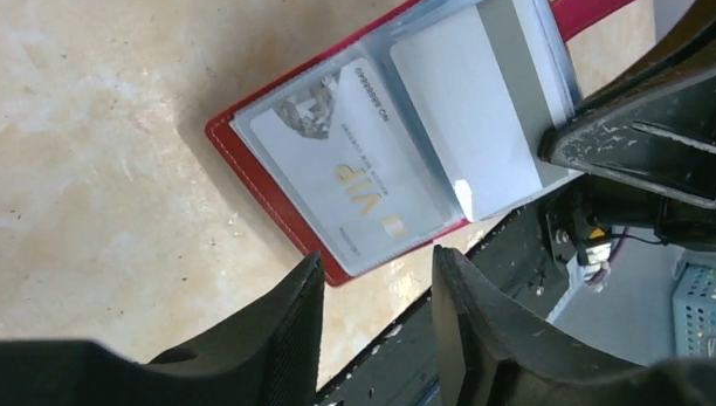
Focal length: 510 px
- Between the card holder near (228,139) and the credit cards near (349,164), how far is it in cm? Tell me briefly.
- approx 5 cm
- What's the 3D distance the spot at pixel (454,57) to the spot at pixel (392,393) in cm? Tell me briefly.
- Just about 22 cm.
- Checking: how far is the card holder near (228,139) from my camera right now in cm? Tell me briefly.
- Roughly 21 cm.
